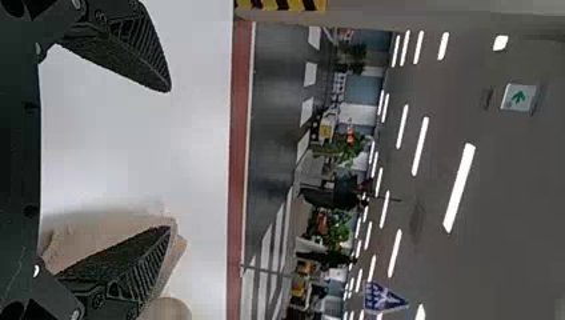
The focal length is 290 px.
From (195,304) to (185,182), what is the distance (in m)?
0.281

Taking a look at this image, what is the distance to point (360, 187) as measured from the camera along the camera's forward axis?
22.023 ft

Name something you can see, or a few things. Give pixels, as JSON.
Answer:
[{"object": "towel", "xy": [100, 230]}]

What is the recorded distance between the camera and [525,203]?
2537 mm

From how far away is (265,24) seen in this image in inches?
129.72

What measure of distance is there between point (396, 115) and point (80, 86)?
33.701 ft

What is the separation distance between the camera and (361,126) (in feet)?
48.593

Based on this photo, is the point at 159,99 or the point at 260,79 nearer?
the point at 159,99

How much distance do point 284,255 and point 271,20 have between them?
586.8cm

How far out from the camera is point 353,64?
45.555ft

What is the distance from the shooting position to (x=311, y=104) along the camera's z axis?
318.27 inches

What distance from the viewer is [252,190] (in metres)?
3.761

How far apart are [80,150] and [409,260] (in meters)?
6.399

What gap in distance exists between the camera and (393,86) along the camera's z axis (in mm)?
11180

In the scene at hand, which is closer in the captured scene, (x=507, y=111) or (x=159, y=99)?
(x=159, y=99)

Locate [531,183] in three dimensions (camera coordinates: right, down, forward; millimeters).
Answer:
(2172, 215, 2497)

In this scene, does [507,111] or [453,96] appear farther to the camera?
[453,96]

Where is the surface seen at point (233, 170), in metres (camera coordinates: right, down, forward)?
(-0.503, 0.116, 2.981)
